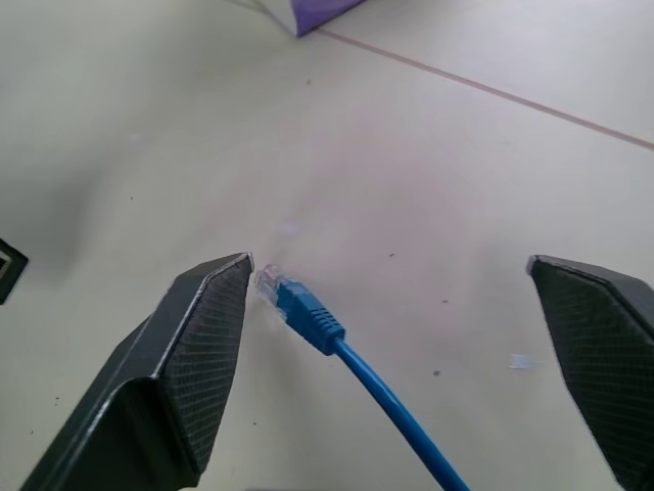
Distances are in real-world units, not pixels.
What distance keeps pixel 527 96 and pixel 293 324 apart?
0.468 feet

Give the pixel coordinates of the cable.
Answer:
(307, 317)

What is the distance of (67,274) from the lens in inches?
6.25

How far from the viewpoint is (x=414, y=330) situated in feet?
0.407

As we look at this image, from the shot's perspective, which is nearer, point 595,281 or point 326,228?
point 595,281

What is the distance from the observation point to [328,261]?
0.145 m

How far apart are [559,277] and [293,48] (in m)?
0.173

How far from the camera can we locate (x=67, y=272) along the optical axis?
15.9 centimetres

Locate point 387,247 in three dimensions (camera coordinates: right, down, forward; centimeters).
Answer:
(2.4, 0.1, 14.4)

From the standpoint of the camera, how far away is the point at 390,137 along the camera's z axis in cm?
17.0

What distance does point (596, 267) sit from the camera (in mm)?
84

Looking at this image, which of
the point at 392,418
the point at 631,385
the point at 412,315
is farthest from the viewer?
the point at 412,315

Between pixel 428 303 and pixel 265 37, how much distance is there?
0.168 meters

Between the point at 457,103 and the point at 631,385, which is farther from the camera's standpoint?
the point at 457,103

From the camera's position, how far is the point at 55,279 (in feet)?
0.518

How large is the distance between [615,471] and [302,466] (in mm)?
67

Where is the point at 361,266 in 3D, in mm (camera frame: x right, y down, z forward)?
(14, 7, 142)

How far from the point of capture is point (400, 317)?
128 mm
